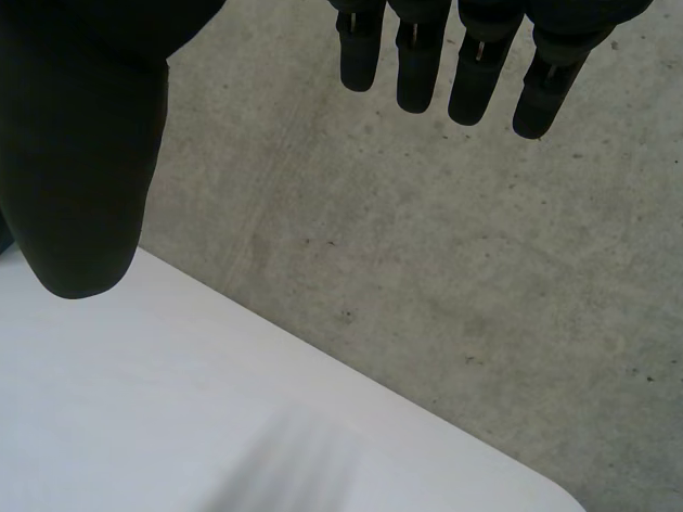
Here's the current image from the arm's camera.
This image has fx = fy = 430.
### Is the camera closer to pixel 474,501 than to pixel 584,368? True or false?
True

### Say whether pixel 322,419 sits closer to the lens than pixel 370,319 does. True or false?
True

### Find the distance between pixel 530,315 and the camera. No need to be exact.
25 in

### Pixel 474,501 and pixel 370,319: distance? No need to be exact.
11 in

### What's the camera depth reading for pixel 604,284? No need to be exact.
24 in

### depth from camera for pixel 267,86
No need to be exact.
27 in

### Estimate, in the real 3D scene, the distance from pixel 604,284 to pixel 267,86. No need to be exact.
23 in

